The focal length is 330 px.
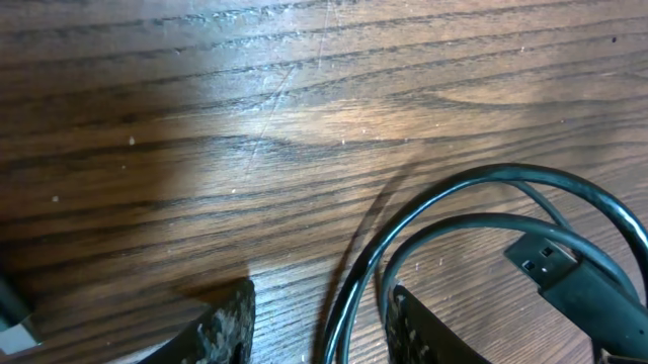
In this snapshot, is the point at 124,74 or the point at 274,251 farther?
the point at 274,251

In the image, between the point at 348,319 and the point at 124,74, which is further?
the point at 348,319

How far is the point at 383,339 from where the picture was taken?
0.128 m

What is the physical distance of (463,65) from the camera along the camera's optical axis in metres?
0.112

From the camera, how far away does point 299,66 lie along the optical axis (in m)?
0.086

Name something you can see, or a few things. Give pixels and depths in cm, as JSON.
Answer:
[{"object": "black plug", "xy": [552, 268], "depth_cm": 12.6}]

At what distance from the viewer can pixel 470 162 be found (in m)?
0.126

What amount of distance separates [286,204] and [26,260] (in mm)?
59

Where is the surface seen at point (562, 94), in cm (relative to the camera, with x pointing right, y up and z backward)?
(10.4, 3.9, -14.3)

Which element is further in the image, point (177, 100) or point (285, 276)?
point (285, 276)

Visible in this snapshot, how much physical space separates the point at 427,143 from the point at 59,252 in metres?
0.107

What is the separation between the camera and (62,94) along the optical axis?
6.6 centimetres

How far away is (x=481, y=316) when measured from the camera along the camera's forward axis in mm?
157

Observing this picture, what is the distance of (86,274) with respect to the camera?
2.98 inches

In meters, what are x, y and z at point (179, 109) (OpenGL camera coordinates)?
(-0.034, 0.017, -0.076)

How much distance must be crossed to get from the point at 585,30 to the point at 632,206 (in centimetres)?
13.3

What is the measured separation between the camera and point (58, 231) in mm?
71

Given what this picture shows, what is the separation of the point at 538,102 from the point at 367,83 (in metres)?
0.086
